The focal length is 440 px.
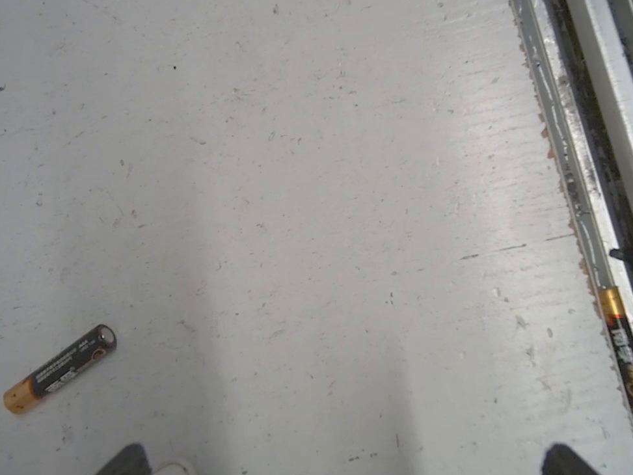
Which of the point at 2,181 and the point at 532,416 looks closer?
the point at 532,416

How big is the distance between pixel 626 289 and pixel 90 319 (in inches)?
8.14

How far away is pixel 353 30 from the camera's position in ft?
0.595

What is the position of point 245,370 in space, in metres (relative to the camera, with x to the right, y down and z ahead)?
(-0.027, 0.048, 0.172)

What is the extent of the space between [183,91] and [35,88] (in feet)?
0.228

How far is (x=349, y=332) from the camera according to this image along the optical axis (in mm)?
169

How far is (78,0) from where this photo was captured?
0.199 m

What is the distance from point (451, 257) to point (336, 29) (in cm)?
10.1

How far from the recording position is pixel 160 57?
19.1cm

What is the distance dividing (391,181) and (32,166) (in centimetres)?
15.6

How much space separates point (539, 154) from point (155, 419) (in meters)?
0.178

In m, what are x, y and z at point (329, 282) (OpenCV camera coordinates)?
(0.006, 0.016, 0.172)

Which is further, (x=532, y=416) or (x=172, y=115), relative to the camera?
(x=172, y=115)

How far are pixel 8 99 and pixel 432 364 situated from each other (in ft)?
0.692

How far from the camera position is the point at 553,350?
0.160m

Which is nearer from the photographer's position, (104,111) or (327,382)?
(327,382)

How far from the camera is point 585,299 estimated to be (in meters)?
0.161

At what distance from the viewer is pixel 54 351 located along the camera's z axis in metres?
0.182

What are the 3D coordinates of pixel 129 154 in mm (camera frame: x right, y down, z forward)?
(-79, -33, 187)

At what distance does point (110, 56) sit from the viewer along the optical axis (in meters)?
0.194

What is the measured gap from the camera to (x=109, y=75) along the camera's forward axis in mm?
193
